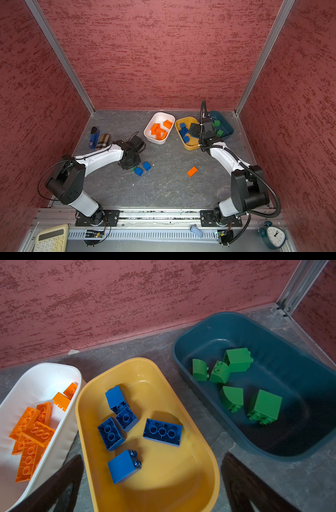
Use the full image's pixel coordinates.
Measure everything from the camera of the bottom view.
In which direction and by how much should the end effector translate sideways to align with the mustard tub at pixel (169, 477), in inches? It comes to 1.3 inches to the right.
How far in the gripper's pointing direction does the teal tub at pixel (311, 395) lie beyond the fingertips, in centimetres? That'd be 13.1 centimetres.
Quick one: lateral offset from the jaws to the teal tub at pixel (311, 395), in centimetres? From here, 26.2 centimetres to the right.
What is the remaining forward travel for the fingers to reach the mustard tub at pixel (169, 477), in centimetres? 7.8 centimetres along the approach axis.
